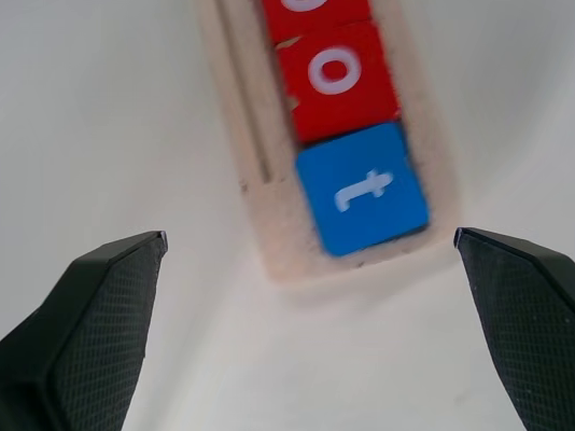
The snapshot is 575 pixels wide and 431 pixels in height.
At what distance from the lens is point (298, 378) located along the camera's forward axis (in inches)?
5.21

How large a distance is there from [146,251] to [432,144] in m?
0.088

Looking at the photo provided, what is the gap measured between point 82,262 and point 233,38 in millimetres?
86

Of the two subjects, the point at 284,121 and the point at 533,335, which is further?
the point at 284,121

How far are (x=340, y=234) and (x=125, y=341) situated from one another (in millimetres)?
64

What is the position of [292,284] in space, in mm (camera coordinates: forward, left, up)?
(132, -1, -21)

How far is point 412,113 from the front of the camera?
0.423 ft

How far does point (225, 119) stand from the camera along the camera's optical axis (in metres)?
0.129

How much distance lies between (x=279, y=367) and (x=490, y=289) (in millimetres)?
71

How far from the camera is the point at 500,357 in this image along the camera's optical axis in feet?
0.274

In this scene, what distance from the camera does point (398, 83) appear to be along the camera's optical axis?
12.9cm

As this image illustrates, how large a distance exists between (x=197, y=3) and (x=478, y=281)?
114mm

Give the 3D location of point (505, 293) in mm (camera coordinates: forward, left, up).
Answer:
(81, -42, -15)

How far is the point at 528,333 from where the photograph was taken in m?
0.073

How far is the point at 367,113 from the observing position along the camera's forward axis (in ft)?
0.399

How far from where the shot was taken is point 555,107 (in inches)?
5.15

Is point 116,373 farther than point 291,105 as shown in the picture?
No

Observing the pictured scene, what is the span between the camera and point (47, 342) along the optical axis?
5.9cm

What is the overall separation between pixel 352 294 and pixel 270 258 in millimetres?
27

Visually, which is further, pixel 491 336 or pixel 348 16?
pixel 348 16

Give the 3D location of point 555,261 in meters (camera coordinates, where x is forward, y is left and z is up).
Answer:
(0.073, -0.047, -0.008)
